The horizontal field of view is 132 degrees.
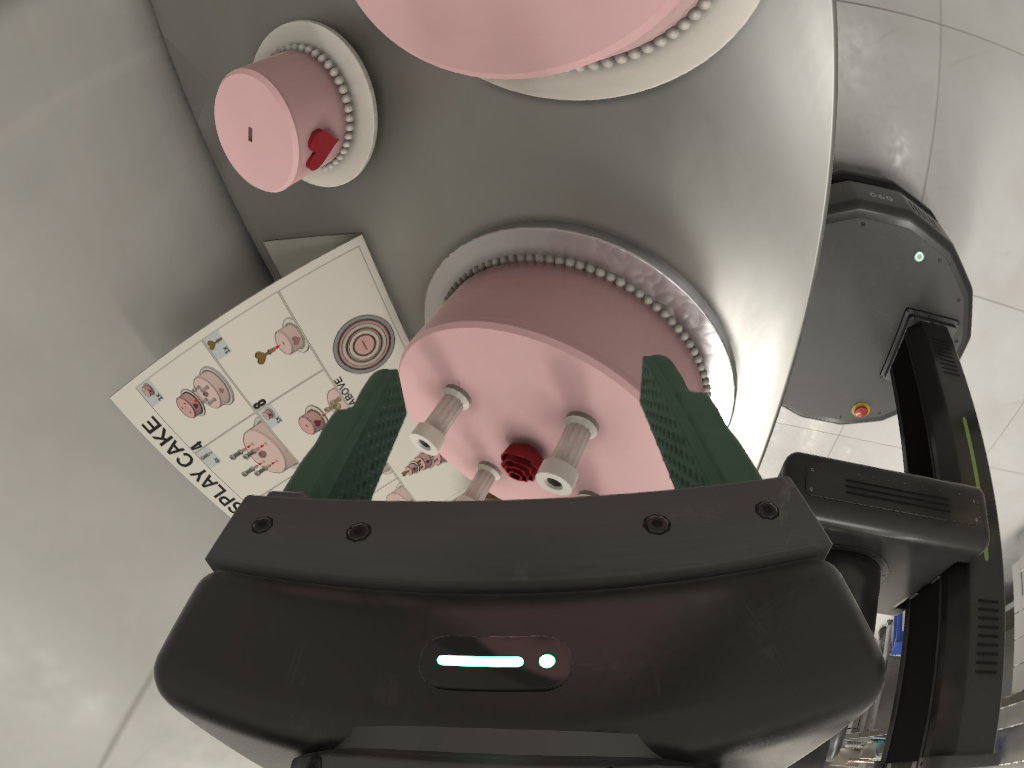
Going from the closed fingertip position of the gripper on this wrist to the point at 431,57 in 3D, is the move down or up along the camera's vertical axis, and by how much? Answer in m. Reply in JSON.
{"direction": "up", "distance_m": 0.145}

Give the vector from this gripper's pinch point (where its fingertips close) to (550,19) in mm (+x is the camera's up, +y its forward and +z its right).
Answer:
(138, -35, 11)

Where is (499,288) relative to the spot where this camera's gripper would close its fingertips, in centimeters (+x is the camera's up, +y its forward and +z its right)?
(6.5, 13.3, -1.2)

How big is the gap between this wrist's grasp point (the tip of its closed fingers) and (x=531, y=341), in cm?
10.0

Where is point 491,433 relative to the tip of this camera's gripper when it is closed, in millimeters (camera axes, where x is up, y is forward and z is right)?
(-39, 195, -20)

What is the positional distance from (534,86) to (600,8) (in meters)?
0.10

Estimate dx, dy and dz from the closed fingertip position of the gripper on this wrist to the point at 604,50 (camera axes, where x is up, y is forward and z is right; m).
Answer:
(0.125, -0.033, 0.031)

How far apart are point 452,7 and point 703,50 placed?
118mm

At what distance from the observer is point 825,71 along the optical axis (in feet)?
0.48

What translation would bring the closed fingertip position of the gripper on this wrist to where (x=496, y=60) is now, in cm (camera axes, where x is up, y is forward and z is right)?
(13.4, -1.4, -1.0)

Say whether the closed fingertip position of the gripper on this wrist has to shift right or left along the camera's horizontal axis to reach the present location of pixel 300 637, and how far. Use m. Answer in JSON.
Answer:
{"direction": "left", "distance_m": 0.033}

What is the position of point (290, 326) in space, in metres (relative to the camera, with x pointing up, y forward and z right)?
(0.055, 0.391, -0.213)

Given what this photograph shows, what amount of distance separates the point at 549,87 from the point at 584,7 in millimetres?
92

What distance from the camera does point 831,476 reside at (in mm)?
400

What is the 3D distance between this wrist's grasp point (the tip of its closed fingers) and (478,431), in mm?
209

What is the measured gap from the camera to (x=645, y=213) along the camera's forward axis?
0.26 metres

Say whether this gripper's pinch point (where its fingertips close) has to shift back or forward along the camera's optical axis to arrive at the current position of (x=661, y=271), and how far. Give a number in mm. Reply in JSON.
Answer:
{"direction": "forward", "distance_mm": 112}

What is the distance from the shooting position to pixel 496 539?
0.07 m

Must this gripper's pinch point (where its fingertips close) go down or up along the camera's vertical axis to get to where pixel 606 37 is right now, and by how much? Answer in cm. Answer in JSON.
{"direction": "up", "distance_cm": 12.7}

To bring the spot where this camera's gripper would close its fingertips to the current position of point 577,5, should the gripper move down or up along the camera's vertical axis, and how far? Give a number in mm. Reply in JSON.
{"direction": "up", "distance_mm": 139}
